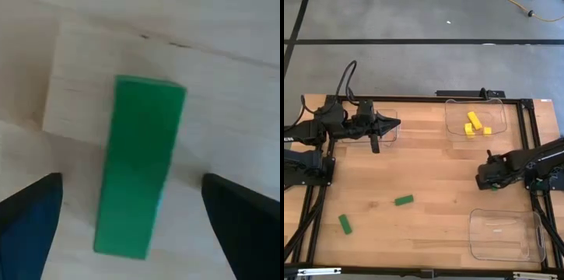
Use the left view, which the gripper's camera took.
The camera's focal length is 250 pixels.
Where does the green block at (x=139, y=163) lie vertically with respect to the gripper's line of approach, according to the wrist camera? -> Jog 0.6in up.
